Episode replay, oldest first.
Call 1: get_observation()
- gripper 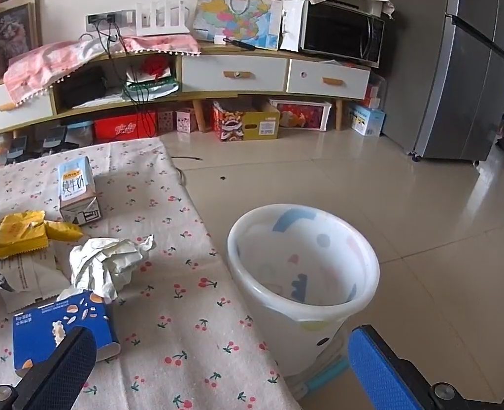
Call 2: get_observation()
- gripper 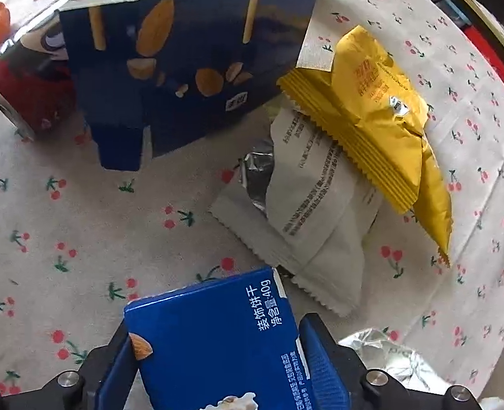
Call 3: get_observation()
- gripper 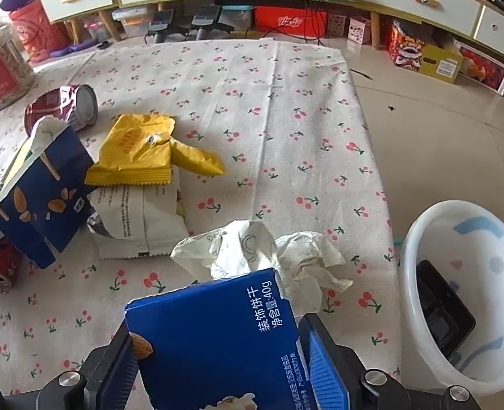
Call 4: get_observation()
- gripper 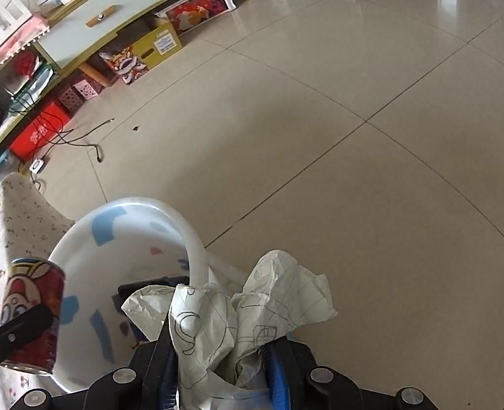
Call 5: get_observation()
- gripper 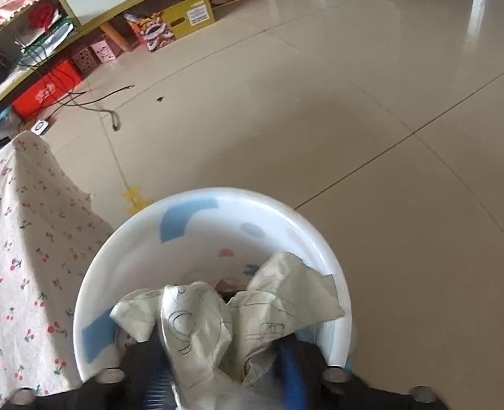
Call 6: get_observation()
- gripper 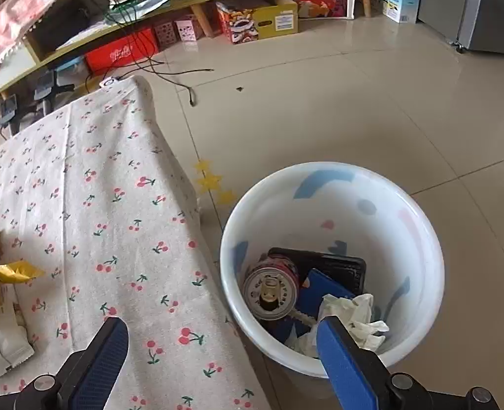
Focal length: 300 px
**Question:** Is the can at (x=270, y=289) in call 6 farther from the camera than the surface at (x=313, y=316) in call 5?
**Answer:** yes

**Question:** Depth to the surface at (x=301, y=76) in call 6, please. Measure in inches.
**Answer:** 34.5 inches

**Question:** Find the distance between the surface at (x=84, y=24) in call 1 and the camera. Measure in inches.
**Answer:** 42.4 inches

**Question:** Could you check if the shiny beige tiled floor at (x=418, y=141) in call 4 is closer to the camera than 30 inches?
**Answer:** yes

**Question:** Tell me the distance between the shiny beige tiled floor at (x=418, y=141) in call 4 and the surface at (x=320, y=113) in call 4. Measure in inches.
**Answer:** 9.3 inches

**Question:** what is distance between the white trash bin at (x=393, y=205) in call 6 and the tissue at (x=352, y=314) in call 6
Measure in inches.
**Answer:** 4.3 inches

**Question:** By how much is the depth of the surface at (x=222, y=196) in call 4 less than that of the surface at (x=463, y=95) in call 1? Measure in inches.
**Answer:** 24.4 inches

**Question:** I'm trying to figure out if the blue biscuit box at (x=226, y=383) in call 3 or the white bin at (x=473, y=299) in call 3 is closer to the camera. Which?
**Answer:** the blue biscuit box

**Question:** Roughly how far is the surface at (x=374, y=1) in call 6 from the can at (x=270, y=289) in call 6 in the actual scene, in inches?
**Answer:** 62.0 inches

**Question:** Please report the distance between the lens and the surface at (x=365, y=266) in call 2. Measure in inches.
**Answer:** 5.4 inches

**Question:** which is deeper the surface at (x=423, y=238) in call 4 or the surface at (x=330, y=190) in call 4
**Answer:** the surface at (x=330, y=190) in call 4

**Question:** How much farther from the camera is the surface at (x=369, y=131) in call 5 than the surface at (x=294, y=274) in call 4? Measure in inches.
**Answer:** 19.7 inches

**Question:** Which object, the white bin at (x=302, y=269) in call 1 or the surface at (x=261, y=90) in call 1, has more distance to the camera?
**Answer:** the surface at (x=261, y=90) in call 1

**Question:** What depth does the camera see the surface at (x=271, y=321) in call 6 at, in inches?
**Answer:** 11.1 inches

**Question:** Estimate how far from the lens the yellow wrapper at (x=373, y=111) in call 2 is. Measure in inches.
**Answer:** 5.0 inches

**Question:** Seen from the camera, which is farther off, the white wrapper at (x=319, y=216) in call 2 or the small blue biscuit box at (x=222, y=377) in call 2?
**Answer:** the white wrapper

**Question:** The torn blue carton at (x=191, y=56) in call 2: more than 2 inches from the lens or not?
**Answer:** yes

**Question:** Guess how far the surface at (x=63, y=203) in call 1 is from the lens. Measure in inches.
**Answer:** 11.9 inches

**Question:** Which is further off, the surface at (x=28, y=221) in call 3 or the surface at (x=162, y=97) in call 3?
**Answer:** the surface at (x=162, y=97) in call 3

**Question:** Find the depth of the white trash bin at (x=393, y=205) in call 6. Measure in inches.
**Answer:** 10.5 inches

